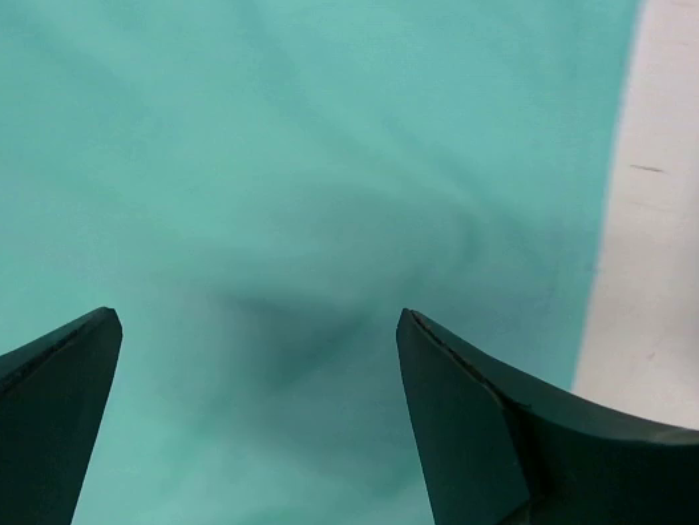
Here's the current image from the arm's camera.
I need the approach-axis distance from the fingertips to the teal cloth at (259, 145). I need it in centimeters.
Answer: Approx. 10.1 cm.
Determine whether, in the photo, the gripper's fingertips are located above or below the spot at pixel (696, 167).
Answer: Below.
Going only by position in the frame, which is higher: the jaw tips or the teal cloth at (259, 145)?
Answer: The teal cloth at (259, 145).
